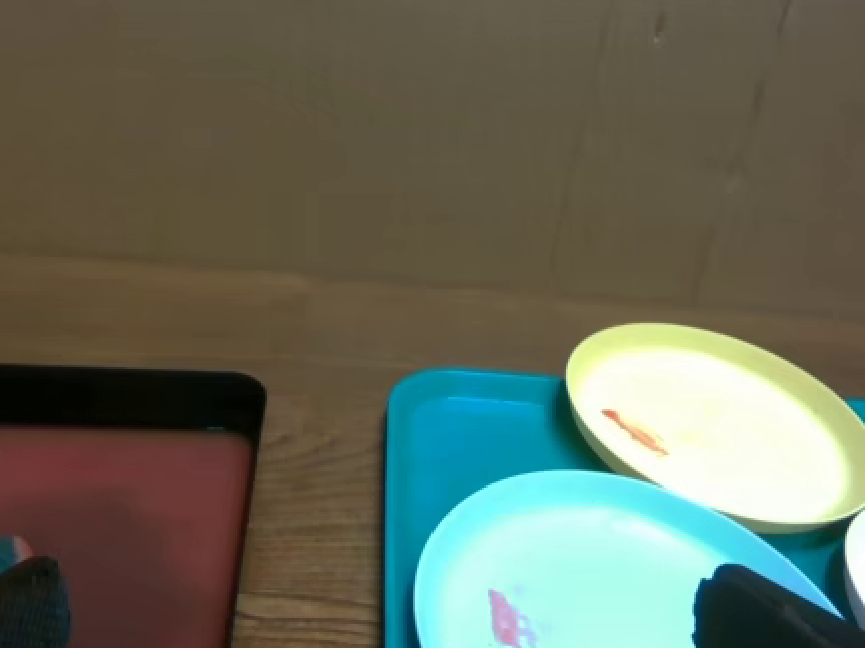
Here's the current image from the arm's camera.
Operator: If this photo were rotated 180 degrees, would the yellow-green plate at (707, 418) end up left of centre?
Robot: yes
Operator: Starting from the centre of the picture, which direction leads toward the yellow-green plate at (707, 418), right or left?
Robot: right
